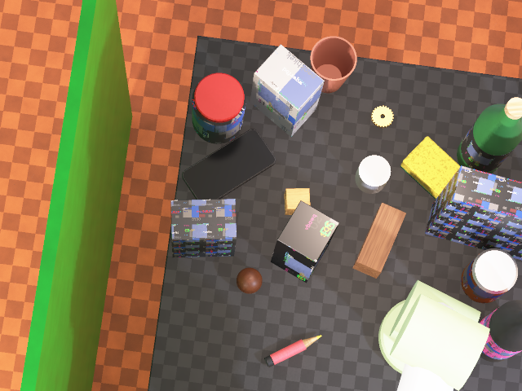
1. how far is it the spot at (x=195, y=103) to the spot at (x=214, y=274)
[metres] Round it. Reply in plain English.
My estimate is 0.3 metres.
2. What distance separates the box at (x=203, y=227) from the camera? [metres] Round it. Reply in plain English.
About 2.3 metres from the camera.
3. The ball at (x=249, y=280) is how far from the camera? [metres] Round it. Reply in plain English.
Approximately 2.4 metres.
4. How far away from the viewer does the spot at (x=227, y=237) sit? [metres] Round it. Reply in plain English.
Roughly 2.3 metres from the viewpoint.
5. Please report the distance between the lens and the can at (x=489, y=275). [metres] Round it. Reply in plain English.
Around 2.4 metres.
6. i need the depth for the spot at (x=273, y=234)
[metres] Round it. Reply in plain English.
Around 2.5 metres.
